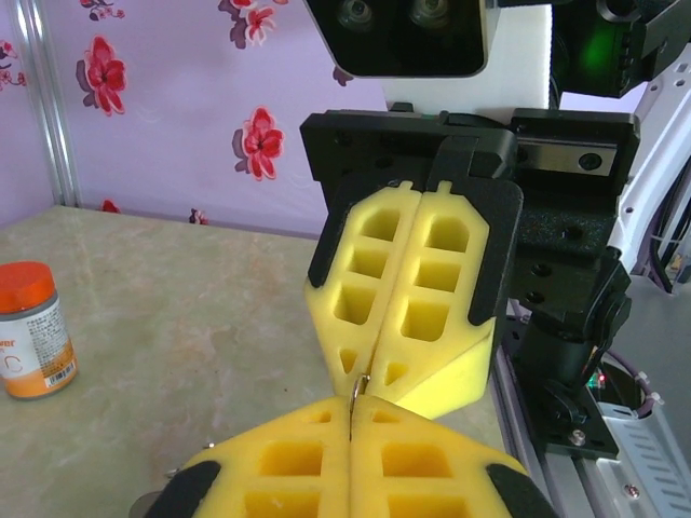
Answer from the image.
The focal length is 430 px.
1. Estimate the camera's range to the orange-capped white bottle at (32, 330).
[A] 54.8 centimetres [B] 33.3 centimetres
[B] 33.3 centimetres
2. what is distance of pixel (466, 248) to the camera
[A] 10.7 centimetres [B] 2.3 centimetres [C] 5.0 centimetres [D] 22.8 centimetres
[A] 10.7 centimetres
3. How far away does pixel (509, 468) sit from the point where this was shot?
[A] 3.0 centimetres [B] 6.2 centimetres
[B] 6.2 centimetres
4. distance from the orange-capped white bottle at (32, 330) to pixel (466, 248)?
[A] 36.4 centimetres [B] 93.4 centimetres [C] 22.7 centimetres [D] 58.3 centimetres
[A] 36.4 centimetres
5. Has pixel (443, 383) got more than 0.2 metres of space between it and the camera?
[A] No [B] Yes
[A] No
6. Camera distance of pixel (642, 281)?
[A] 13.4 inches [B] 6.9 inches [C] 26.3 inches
[C] 26.3 inches
